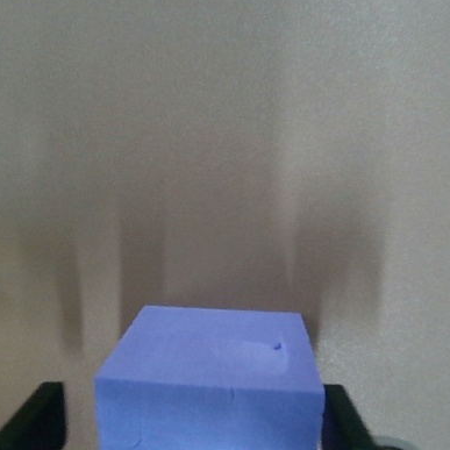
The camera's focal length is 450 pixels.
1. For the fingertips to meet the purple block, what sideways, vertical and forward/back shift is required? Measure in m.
0.008 m right, 0.029 m up, 0.051 m back
